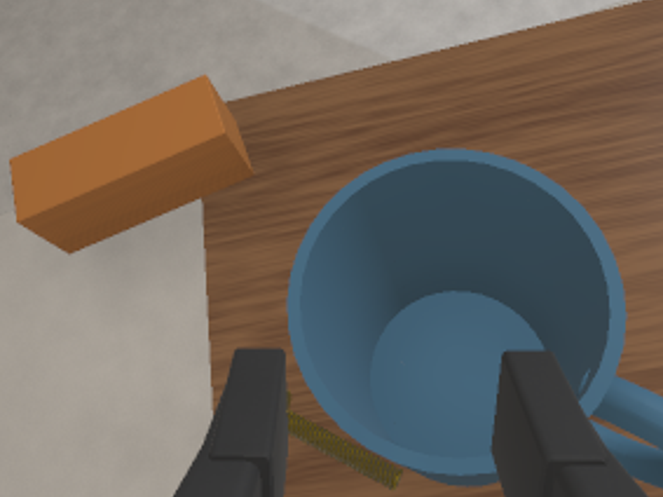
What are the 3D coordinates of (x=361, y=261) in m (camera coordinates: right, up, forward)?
(0.009, -0.003, 0.187)

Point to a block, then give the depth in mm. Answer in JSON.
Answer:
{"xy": [130, 167], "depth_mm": 258}

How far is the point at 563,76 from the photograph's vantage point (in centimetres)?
27.8

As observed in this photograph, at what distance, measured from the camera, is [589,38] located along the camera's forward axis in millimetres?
281

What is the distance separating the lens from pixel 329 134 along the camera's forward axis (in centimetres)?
29.1

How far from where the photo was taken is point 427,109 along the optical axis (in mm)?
285

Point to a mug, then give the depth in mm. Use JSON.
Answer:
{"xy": [467, 296], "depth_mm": 249}

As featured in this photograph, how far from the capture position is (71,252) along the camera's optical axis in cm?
29.4

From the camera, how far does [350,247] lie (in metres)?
0.173

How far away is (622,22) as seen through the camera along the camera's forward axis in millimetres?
281

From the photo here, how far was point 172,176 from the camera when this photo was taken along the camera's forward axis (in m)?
0.270

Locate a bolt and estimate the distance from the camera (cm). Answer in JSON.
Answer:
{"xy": [343, 451], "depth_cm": 23.2}
